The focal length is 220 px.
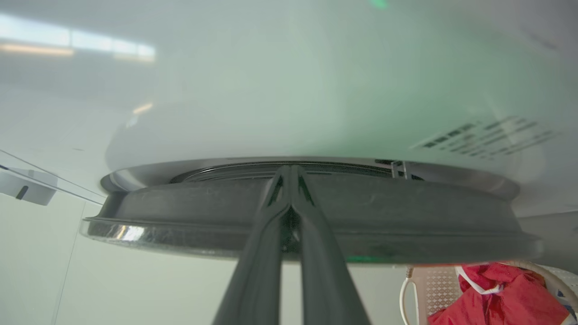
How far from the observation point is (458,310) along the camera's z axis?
433mm

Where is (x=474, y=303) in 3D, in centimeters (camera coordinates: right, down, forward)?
(36.4, 27.7, 41.1)

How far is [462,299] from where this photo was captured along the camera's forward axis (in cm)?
44.1

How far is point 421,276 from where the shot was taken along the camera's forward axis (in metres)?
0.519

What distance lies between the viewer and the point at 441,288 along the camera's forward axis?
51.9 cm

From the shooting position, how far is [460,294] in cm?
51.3

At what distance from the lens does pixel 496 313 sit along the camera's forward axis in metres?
0.379

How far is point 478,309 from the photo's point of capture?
0.401 m

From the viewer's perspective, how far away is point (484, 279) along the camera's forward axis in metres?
0.410

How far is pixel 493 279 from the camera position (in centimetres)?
39.4
